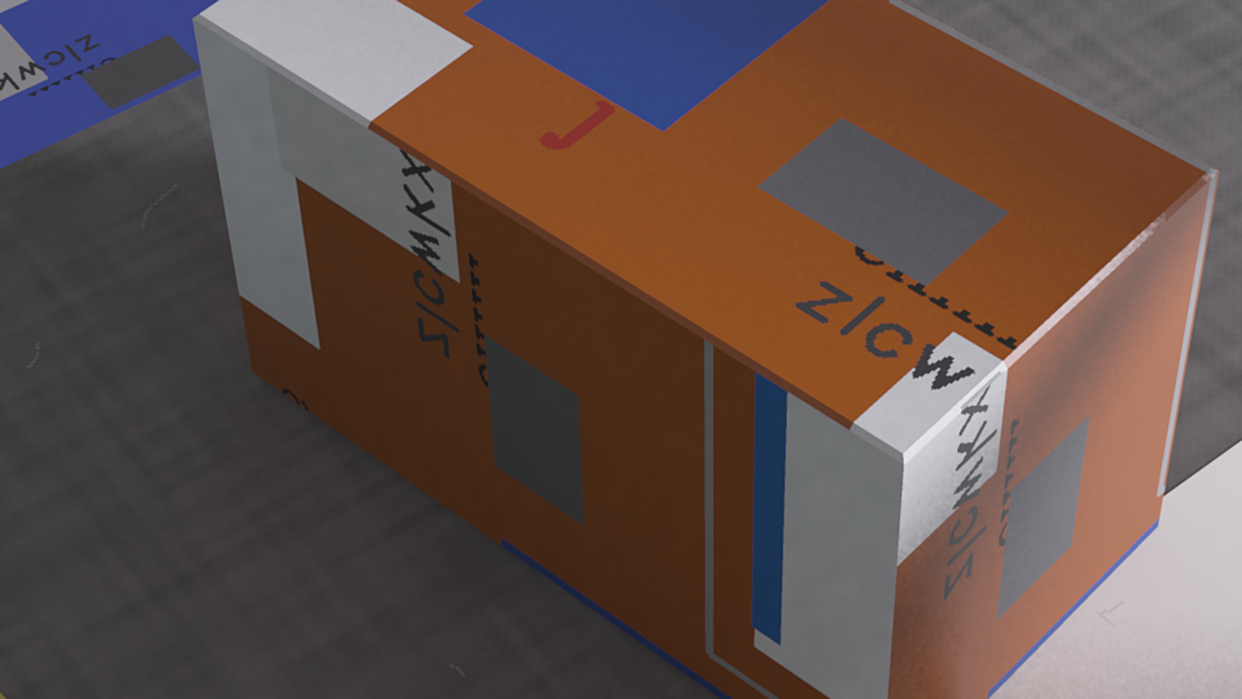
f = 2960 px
The surface at [1222, 221] or the surface at [950, 488]: which one is farther away from the camera?
surface at [1222, 221]
Depth to the box at [724, 311], please. Use millimetres. Digits only.
382
Pick the nearer of the surface at [258, 408] and the surface at [809, 448].
surface at [809, 448]
Estimate the distance from the camera to the surface at [400, 451]. Use millimetres. Digits only.
459
